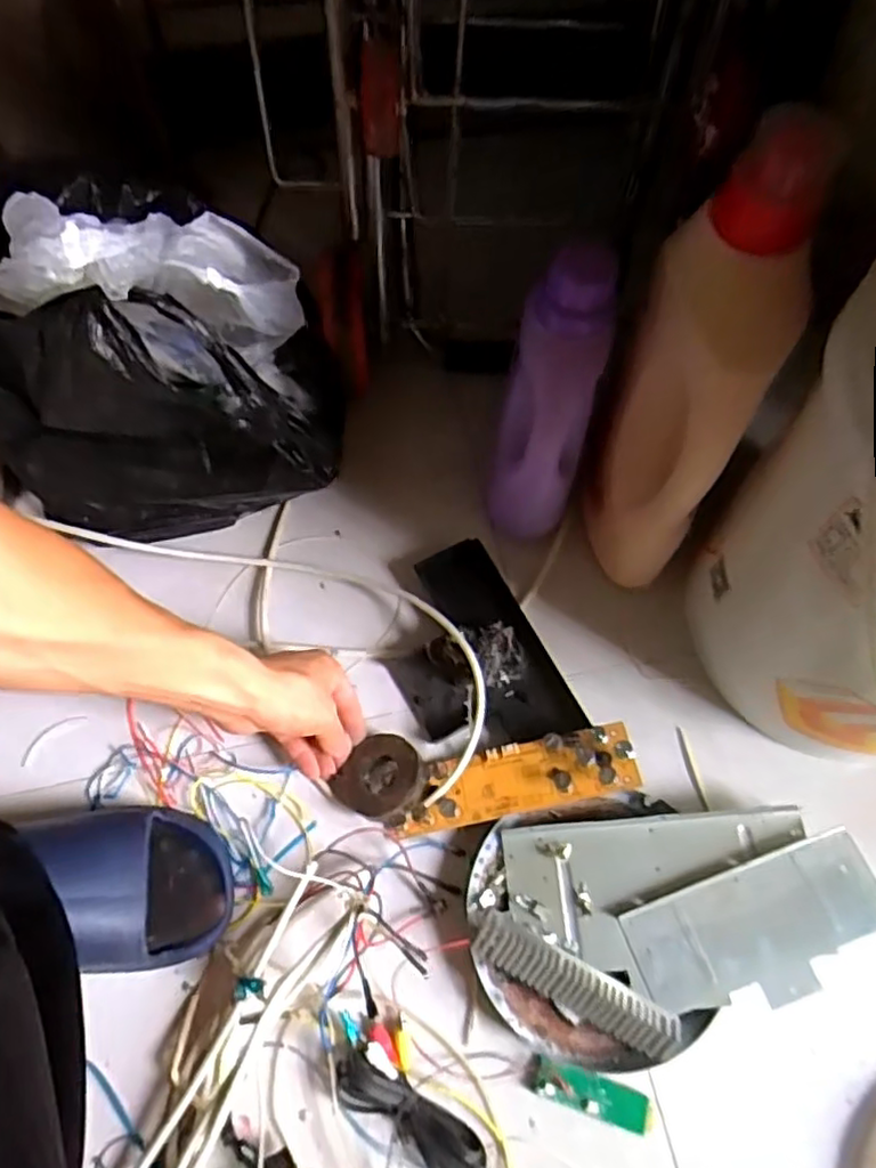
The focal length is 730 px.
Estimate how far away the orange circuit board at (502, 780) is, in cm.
58.4
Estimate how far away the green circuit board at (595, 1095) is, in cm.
52.1
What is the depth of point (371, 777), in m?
0.58
